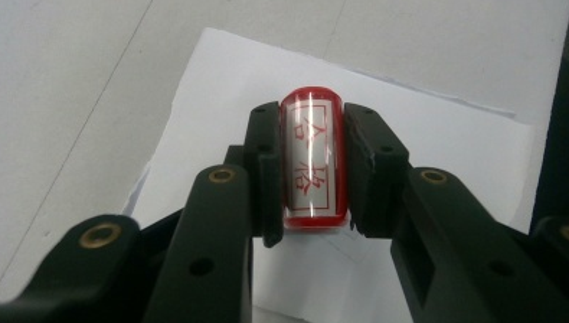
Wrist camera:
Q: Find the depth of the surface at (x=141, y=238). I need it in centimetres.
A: about 7 cm
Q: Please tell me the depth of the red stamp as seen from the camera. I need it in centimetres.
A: about 10 cm
